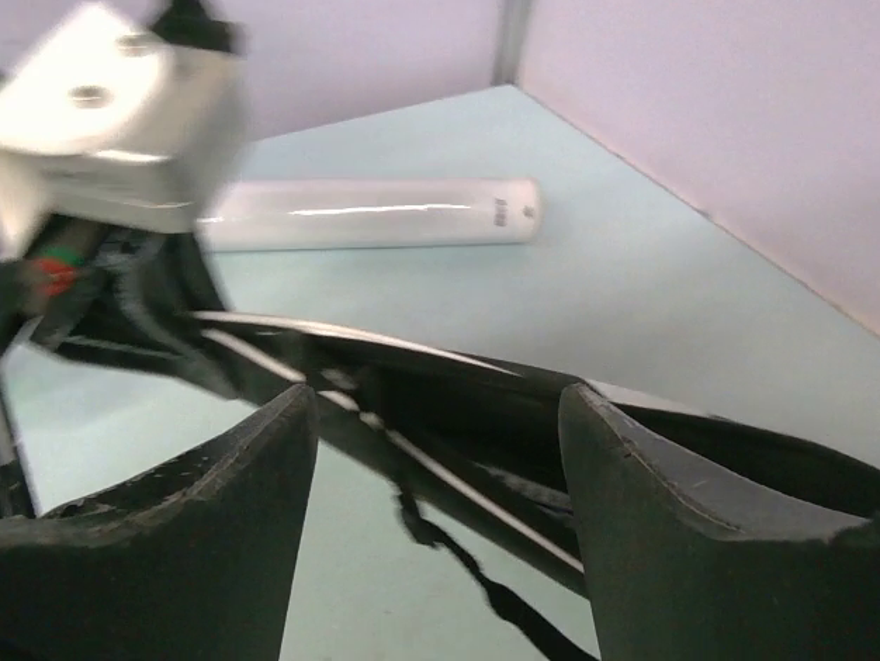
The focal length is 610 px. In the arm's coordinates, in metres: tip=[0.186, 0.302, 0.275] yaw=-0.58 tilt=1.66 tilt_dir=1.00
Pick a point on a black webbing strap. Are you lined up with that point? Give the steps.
Black webbing strap: at (513, 611)
Where the gripper would land if lowered straight down: below the image
Error right in the image ≈ 0.075 m
Error up in the image ≈ 0.044 m
Image right, in the arm's axes = (cos(yaw), sin(yaw)) = (cos(-0.58), sin(-0.58)) = (0.836, -0.548)
Image up, in the arm's axes = (-sin(yaw), cos(yaw)) = (0.548, 0.836)
Move = error right * image right + error up * image up = 0.075 * (0.836, -0.548) + 0.044 * (0.548, 0.836) = (0.087, -0.004) m
Goal = tip + move = (0.186, 0.302) + (0.087, -0.004) = (0.273, 0.298) m
Distance to move = sqrt(0.087^2 + (-0.004)^2) = 0.087 m
Lined up (within 0.02 m)? 0.087 >= 0.02, so no
